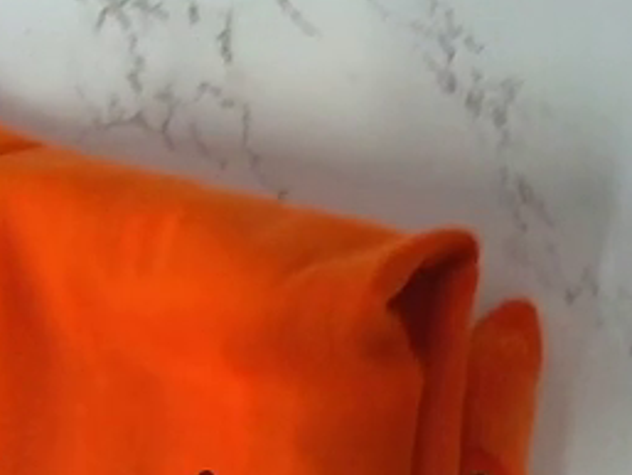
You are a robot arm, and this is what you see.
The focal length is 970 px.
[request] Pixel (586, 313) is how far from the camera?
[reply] 16.6 cm
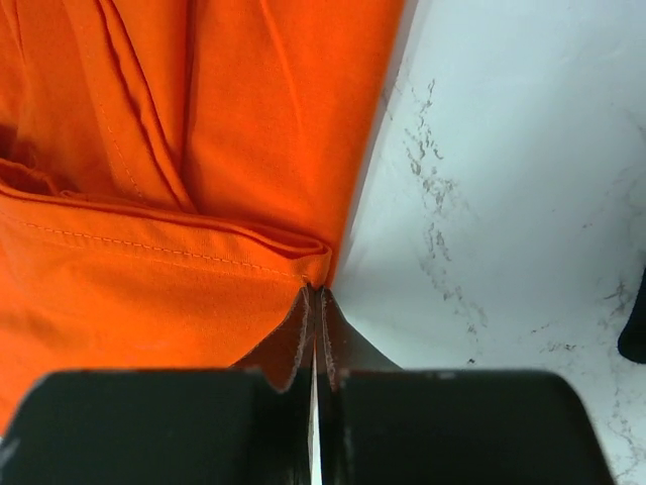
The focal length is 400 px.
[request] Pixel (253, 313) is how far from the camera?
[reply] 15.1 cm
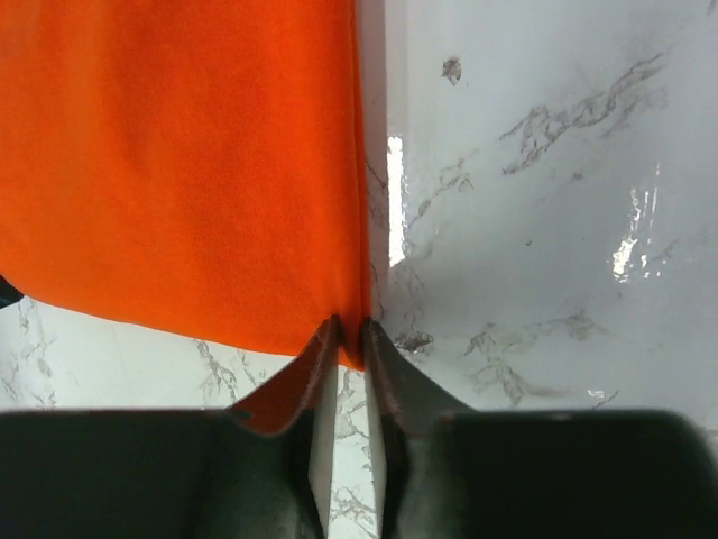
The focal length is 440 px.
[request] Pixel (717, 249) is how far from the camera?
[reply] 10.3 cm
